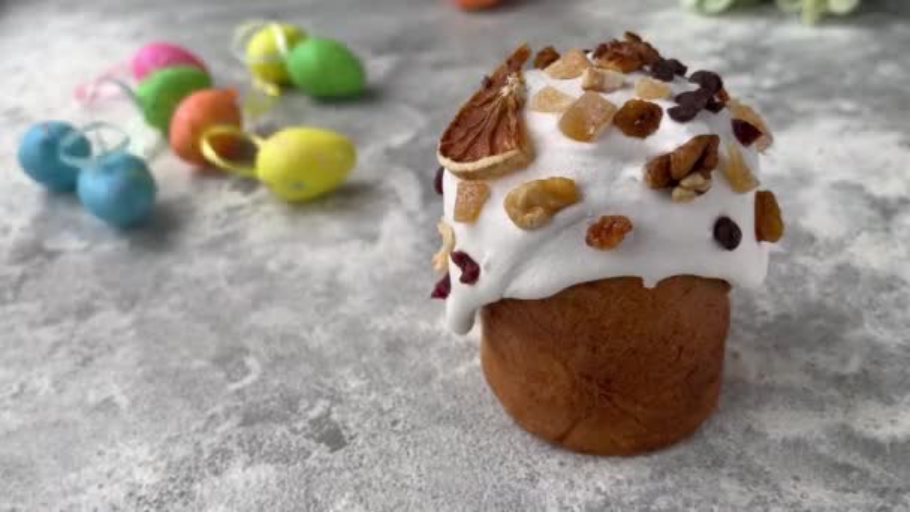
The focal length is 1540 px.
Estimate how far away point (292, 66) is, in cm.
67.7
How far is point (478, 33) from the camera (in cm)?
74.2
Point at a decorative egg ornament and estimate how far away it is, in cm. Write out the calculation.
Position in the image: (291, 160)
Edges: (202, 151), (353, 165)
Apparent size = sqrt((353 - 202)^2 + (165 - 151)^2) = 152 px
Real size ≈ 5.8 cm
Distance from the camera = focal length * real size / apparent size = 1540 * 5.8 / 152 = 58.8 cm
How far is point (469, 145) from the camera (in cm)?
43.3
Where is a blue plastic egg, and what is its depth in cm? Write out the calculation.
Position in the image: (117, 189)
Edges: (81, 172), (153, 205)
Apparent size = sqrt((153 - 81)^2 + (205 - 172)^2) = 79 px
Real size ≈ 3.0 cm
Distance from the camera = focal length * real size / apparent size = 1540 * 3.0 / 79 = 58.5 cm
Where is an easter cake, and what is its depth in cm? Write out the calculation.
Position in the image: (602, 240)
Edges: (602, 45), (602, 452)
Apparent size = 452 - 45 = 407 px
Real size ≈ 11.4 cm
Distance from the camera = focal length * real size / apparent size = 1540 * 11.4 / 407 = 43.1 cm
